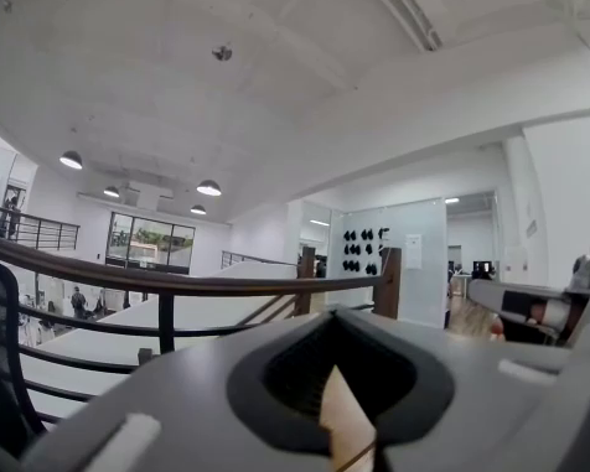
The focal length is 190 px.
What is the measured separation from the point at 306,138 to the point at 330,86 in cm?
94.9

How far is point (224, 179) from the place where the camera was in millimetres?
5288

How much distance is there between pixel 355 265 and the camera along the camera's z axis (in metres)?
4.367

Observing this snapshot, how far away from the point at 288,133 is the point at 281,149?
14.20 inches

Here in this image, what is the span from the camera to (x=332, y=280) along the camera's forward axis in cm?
113.6

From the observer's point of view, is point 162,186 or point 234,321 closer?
point 234,321

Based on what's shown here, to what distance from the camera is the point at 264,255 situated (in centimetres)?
432.8

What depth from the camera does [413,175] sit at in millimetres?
3136

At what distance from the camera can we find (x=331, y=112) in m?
2.490

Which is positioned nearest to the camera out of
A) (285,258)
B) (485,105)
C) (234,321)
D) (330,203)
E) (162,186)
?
(485,105)

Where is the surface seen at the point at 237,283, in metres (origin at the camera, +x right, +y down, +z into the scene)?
(-0.259, 0.210, 0.824)

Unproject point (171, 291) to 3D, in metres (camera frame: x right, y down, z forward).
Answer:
(-0.485, 0.220, 0.673)

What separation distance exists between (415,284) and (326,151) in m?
2.879

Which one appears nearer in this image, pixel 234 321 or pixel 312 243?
pixel 234 321

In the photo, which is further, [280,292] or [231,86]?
[231,86]

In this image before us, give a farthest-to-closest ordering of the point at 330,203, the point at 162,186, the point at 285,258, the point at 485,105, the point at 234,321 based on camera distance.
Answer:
the point at 162,186, the point at 330,203, the point at 285,258, the point at 234,321, the point at 485,105

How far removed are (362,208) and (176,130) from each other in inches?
178.28

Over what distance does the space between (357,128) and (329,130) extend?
0.586 m

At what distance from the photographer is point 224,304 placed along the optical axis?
222.2 cm

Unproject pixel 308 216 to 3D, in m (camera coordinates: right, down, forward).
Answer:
(0.309, -0.480, 4.474)

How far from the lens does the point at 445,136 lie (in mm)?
1128

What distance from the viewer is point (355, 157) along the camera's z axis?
200.3cm

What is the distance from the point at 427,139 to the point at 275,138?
10.088 feet
